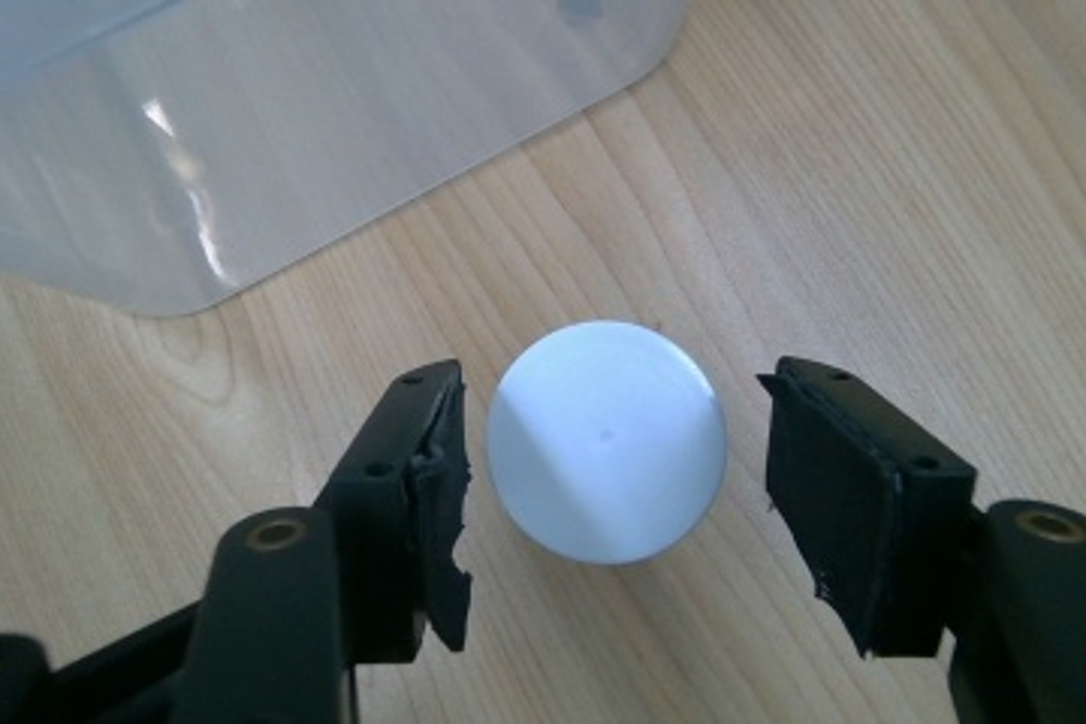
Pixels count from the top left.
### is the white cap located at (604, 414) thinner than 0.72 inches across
No.

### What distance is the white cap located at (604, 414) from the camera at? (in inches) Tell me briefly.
Estimated at 4.3 inches.

